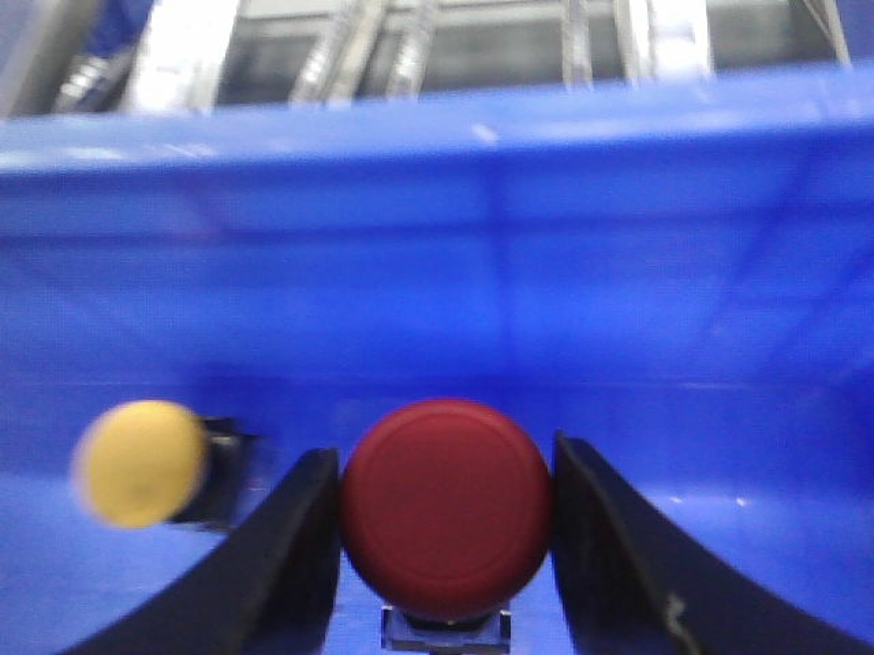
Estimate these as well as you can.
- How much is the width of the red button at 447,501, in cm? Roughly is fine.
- That'd be about 3cm.
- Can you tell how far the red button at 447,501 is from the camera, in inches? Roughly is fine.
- About 4in.
